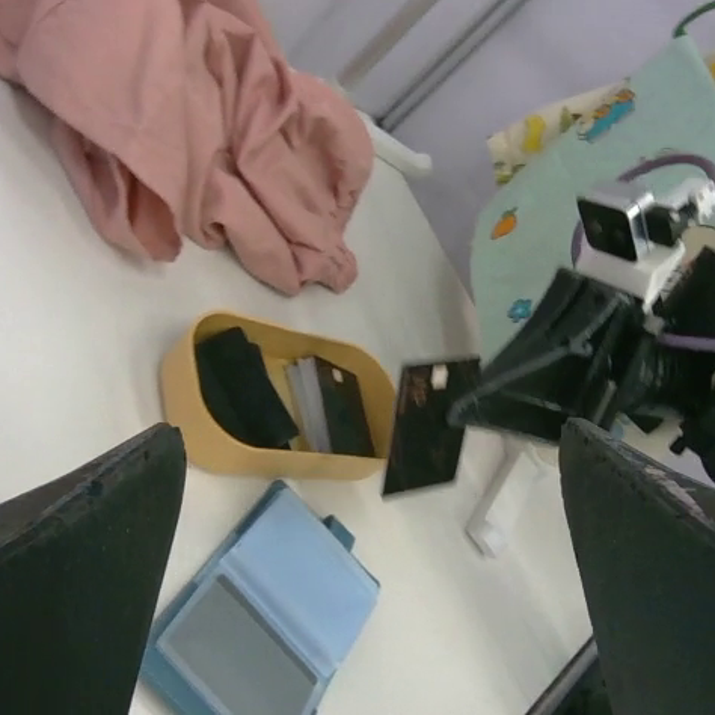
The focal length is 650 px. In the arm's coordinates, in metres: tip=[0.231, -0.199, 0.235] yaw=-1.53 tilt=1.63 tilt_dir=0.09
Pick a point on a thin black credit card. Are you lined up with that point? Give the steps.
Thin black credit card: at (423, 459)
Spot straight below the gripper: (6, 682)
Offset right in the image ~ 0.146 m
Offset up in the image ~ 0.122 m
Image right, in the arm's axes = (cos(yaw), sin(yaw)) = (cos(-1.53), sin(-1.53)) = (0.041, -0.999)
Image up, in the arm's axes = (-sin(yaw), cos(yaw)) = (0.999, 0.041)
Move = offset right * image right + offset up * image up = 0.146 * (0.041, -0.999) + 0.122 * (0.999, 0.041) = (0.128, -0.141) m
Goal = tip + move = (0.231, -0.199) + (0.128, -0.141) = (0.359, -0.340) m
Length of the move = sqrt(0.128**2 + (-0.141)**2) = 0.190 m
Lined up (within 0.02 m)? 0.190 >= 0.02, so no
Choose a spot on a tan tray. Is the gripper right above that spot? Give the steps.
Tan tray: at (219, 451)
Spot straight below the gripper: (6, 682)
Offset right in the image ~ 0.063 m
Offset up in the image ~ 0.133 m
Image right, in the arm's axes = (cos(yaw), sin(yaw)) = (cos(-1.53), sin(-1.53)) = (0.041, -0.999)
Image up, in the arm's axes = (-sin(yaw), cos(yaw)) = (0.999, 0.041)
Move = offset right * image right + offset up * image up = 0.063 * (0.041, -0.999) + 0.133 * (0.999, 0.041) = (0.135, -0.057) m
Goal = tip + move = (0.231, -0.199) + (0.135, -0.057) = (0.366, -0.256) m
Length of the move = sqrt(0.135**2 + (-0.057)**2) = 0.147 m
Lined up (within 0.02 m)? 0.147 >= 0.02, so no
